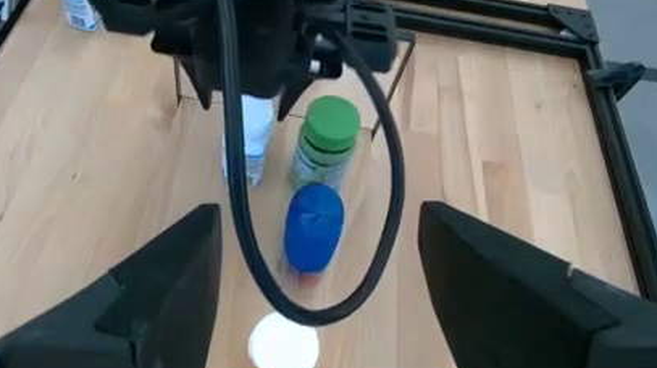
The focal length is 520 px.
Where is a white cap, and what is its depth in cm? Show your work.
Location: (284, 341)
Opposite edges: (251, 337), (315, 363)
Apparent size = √((315 - 251)² + (363 - 337)²) = 69 px
Physical size ≈ 4.5 cm
Depth = focal length × physical size / apparent size = 520 × 4.5 / 69 = 33.9 cm
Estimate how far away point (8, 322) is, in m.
0.44
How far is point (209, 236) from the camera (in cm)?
8.8
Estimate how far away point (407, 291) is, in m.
0.49
